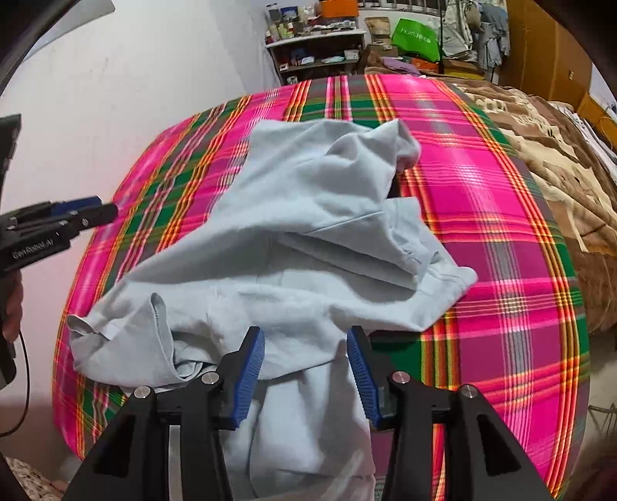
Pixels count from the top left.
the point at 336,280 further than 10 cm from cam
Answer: Yes.
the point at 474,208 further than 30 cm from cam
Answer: No.
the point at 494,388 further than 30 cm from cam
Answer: No.
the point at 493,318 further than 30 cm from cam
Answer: No.
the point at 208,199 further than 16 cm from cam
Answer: Yes.
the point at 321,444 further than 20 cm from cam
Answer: No.
